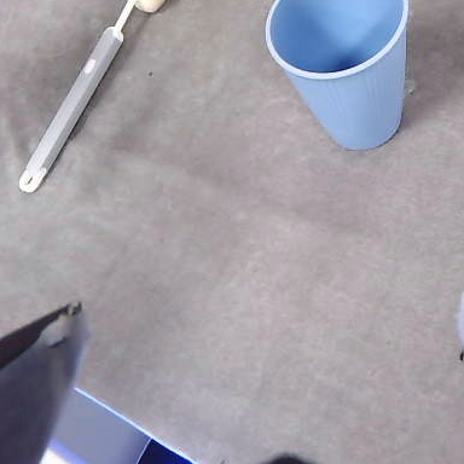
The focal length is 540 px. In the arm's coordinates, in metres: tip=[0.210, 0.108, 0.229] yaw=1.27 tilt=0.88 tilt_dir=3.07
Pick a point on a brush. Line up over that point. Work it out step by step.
Brush: pixel (102, 58)
Going straight down, the gripper lands at: (373, 421)
Gap right in the picture ≈ -0.220 m
Gap up in the picture ≈ 0.312 m
Picture right, in the arm's axes = (cos(yaw), sin(yaw)) = (cos(1.27), sin(1.27)) = (0.296, 0.955)
Picture up, in the arm's axes = (-sin(yaw), cos(yaw)) = (-0.955, 0.296)
Move = gap right * picture right + gap up * picture up = -0.220 * (0.296, 0.955) + 0.312 * (-0.955, 0.296) = (-0.363, -0.118) m
Goal = tip + move = (0.210, 0.108) + (-0.363, -0.118) = (-0.153, -0.010) m
Distance to move = sqrt((-0.363)^2 + (-0.118)^2) = 0.382 m
Lined up before the move (within 0.02 m)? 0.382 >= 0.02, so no
